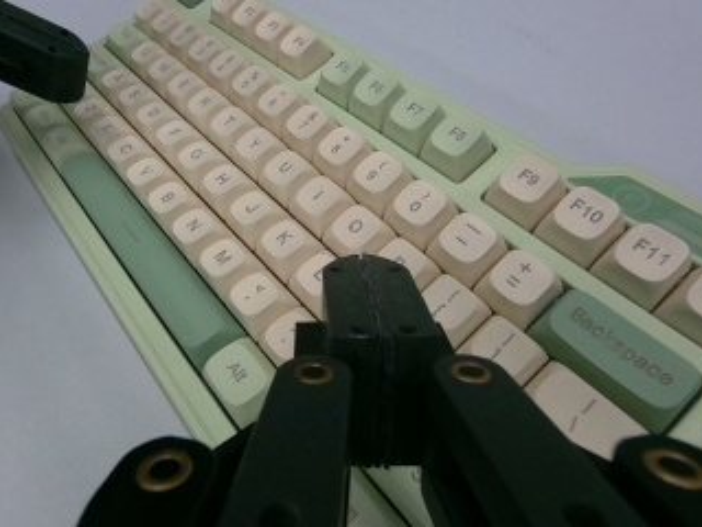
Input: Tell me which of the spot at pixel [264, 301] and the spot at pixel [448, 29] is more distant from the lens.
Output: The spot at pixel [448, 29], I'd say.
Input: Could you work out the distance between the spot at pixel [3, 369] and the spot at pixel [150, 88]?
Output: Around 13.5 centimeters, point to point.
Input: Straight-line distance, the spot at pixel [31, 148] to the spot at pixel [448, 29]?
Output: I'd say 21.5 centimeters.
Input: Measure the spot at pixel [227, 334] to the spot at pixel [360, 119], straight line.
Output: About 9.6 centimeters.
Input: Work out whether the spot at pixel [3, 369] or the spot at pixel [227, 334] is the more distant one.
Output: The spot at pixel [3, 369] is deeper.
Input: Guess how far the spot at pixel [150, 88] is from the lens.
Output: 21.5 centimeters or so.
